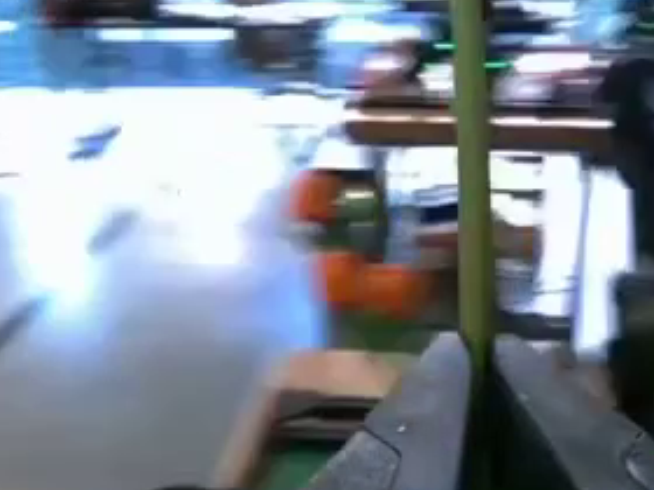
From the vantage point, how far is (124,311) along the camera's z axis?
287.5 centimetres

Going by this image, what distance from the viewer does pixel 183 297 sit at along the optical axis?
2.954m

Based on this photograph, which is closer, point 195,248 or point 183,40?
point 195,248

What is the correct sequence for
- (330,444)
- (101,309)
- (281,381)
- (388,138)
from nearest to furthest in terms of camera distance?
(330,444)
(281,381)
(388,138)
(101,309)

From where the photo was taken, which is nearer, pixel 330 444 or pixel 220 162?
pixel 330 444

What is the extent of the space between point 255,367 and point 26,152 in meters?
2.709

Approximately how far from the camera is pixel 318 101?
4.336 m

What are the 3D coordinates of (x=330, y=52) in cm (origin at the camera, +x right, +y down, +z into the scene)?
(2.9, -107.2, 423.4)

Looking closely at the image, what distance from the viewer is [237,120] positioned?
14.526 ft

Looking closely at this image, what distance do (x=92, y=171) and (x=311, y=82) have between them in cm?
131.7

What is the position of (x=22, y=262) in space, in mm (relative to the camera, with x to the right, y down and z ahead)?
(-1257, 73, 3300)

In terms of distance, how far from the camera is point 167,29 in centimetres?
426.1

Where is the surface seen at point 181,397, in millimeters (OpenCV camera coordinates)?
(-434, 463, 2350)

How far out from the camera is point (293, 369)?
35.34 inches

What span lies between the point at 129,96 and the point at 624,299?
4292 mm

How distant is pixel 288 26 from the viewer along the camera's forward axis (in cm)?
421.0

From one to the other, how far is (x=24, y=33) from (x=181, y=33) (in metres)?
0.848

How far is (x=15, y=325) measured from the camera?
2.819m

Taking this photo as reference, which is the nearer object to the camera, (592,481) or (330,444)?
(592,481)

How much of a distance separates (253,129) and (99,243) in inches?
51.86

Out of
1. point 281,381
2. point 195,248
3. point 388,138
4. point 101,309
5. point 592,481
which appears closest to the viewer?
point 592,481

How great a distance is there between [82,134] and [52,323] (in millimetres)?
1975

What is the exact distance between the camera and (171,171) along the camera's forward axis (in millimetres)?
4298
